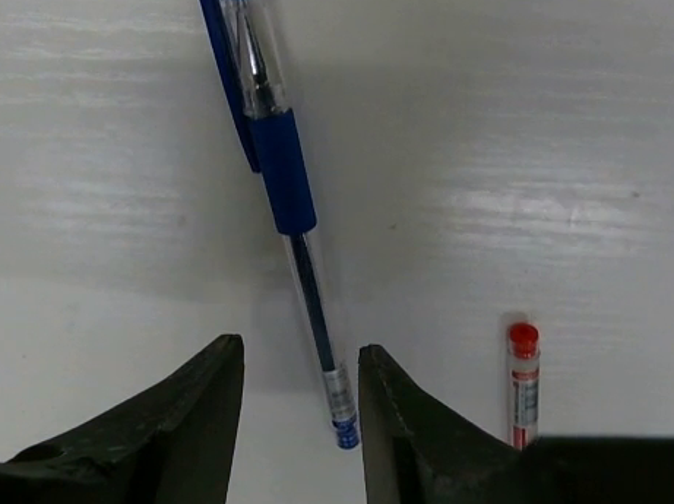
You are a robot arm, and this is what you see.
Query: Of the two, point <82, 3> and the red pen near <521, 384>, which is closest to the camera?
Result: Point <82, 3>.
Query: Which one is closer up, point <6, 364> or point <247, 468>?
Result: Point <6, 364>.
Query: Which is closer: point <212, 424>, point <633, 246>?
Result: Point <212, 424>.
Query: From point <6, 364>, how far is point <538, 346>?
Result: 16.0 cm.
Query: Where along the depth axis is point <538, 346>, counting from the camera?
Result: 17.5 cm.
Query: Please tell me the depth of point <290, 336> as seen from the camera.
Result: 16.8 cm.
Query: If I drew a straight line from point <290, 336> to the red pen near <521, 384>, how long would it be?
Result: 7.6 cm.
